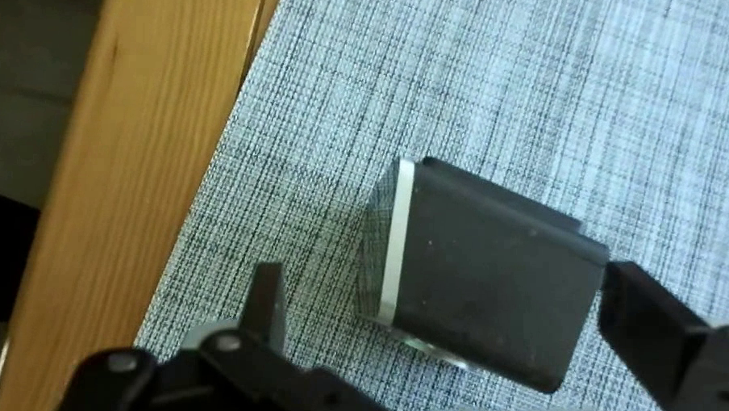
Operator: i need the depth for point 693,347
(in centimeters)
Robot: 12 cm
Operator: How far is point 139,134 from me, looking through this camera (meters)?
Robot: 0.30 m
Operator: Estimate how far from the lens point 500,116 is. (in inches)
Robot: 13 in
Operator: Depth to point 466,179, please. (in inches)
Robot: 9 in
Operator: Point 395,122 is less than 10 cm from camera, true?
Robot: no
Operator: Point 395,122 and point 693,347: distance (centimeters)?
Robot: 21 cm
